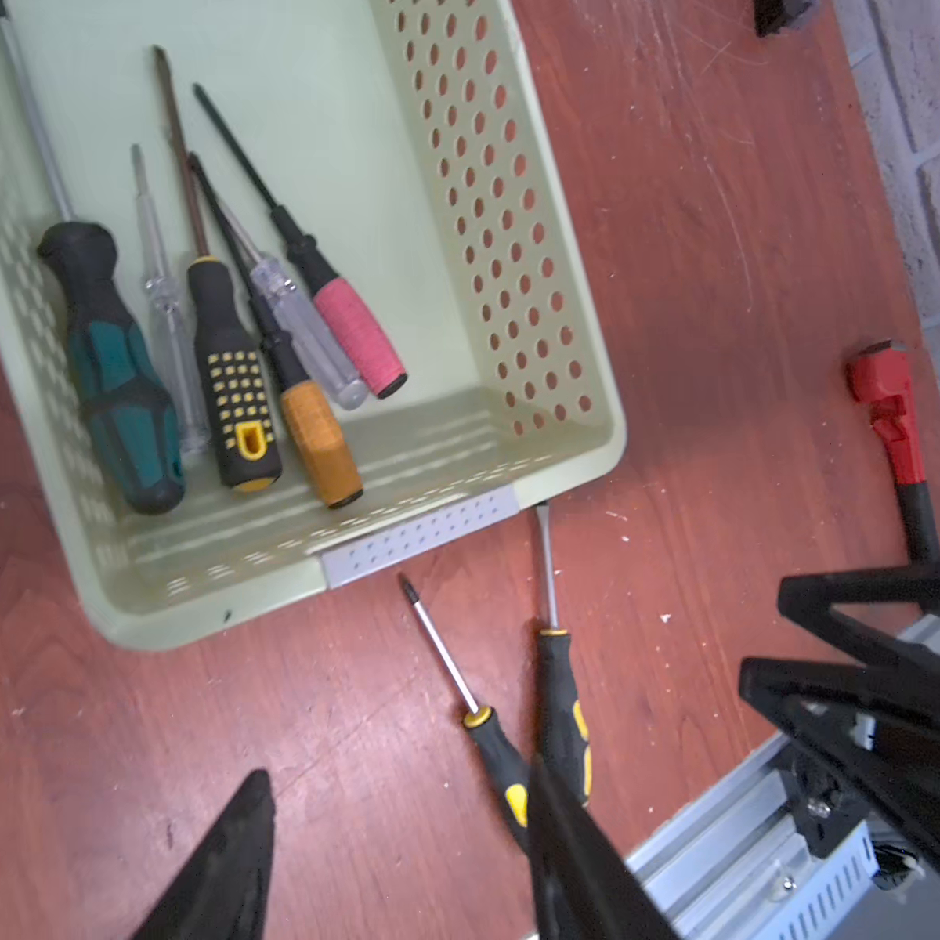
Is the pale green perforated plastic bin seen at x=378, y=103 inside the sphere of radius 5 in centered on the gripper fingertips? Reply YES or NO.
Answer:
NO.
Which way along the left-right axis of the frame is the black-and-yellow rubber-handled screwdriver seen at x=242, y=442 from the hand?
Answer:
Left.
